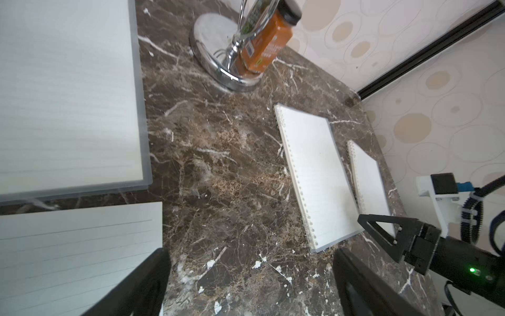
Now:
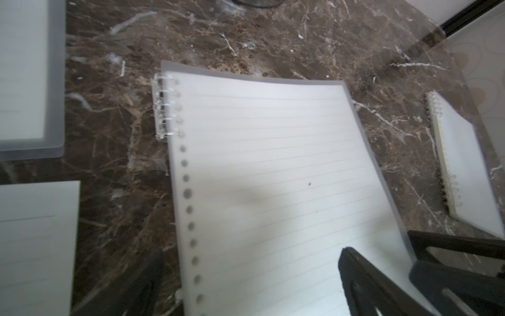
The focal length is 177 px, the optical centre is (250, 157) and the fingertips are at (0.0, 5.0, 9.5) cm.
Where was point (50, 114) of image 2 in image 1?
[144, 166]
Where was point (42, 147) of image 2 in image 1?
[141, 184]
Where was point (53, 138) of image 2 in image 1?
[147, 179]
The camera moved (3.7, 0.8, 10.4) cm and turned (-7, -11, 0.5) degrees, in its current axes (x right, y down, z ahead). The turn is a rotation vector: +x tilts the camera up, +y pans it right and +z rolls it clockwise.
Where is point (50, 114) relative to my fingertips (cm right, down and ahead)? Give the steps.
Match in image 1: (144, 166)
Lens distortion: small
With the camera's turn undone = (144, 166) rotated by (7, 11, -0.5) degrees = (186, 145)
Shift in x = 186 - 50 = 136 px
Pixels from centre = 186 - 250 = -64 px
Depth = (focal length * move right - pixels from centre * move ahead) / shift = (177 * 3.7 - (-64) * 10.4) / 136 = (654.9 - (-665.6)) / 136 = 1320.5 / 136 = 9.7 cm
Right of the camera ≈ -11.1 cm
Down from the camera ≈ -2.2 cm
From the fingertips = (right, down, depth) - fingertips = (-11.1, -2.2, 9.7) - (0.0, 5.0, 9.5) = (-11.1, -7.2, 0.2) cm
Between the fingers? no
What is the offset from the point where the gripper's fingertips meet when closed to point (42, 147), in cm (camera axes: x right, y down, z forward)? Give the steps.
Match in image 1: (141, 184)
Lens distortion: small
With the camera's turn undone = (141, 184) rotated by (7, 11, -0.5) degrees = (184, 161)
Shift in x = 184 - 42 = 142 px
Pixels from centre = 184 - 250 = -66 px
Depth = (focal length * move right - pixels from centre * move ahead) / shift = (177 * 3.7 - (-66) * 10.4) / 142 = (654.9 - (-686.4)) / 142 = 1341.3 / 142 = 9.4 cm
Right of the camera = (x - centre x) * depth / focal length = (42 - 250) * 9.4 / 177 = -11.0 cm
Down from the camera = (y - centre y) * depth / focal length = (147 - 157) * 9.4 / 177 = -0.5 cm
From the fingertips = (right, down, depth) - fingertips = (-11.0, -0.5, 9.4) - (0.0, 5.0, 9.5) = (-11.0, -5.5, -0.1) cm
Between the fingers? no
